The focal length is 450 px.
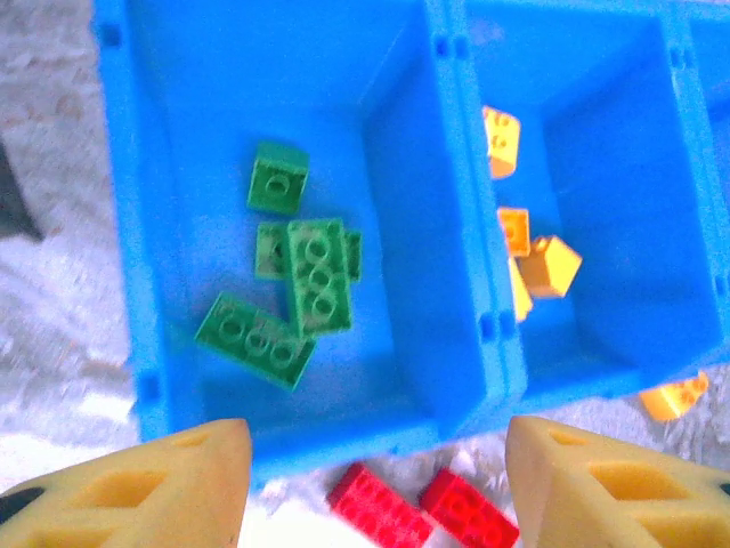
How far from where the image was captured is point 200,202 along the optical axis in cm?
27.7

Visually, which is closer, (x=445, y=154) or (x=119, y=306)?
(x=445, y=154)

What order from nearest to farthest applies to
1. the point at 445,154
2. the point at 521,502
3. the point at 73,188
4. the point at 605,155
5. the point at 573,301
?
the point at 521,502
the point at 445,154
the point at 73,188
the point at 605,155
the point at 573,301

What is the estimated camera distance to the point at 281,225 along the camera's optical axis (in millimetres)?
266

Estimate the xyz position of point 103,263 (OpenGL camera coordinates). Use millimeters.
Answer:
(-157, 7, -261)

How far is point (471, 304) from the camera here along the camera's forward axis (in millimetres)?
206

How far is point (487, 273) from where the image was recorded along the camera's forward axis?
20.8 centimetres

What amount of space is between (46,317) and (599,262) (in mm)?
360

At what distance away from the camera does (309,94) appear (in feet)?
0.954

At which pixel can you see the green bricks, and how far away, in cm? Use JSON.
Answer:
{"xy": [314, 274], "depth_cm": 25.4}

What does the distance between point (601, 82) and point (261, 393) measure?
30.5cm

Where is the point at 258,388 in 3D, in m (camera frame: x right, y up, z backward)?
(-0.069, -0.070, -0.276)

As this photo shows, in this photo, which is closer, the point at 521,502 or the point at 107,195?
the point at 521,502

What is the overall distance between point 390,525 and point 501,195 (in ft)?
0.795

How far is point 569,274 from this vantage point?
31.5cm

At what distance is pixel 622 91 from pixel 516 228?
11.0cm

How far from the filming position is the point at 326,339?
0.956 feet

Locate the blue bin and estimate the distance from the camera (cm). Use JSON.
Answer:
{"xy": [126, 228], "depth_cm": 16.6}

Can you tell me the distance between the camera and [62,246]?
25.6 cm
